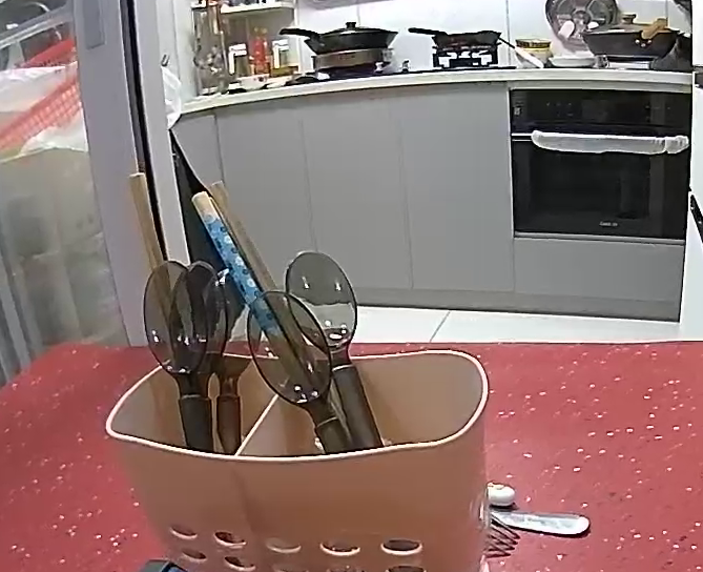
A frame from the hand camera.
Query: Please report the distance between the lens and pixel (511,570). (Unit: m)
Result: 0.316 m
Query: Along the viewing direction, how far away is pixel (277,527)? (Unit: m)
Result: 0.240 m
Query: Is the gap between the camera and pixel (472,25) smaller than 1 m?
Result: no
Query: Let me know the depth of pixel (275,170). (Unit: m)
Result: 2.243 m
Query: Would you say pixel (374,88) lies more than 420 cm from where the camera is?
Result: no
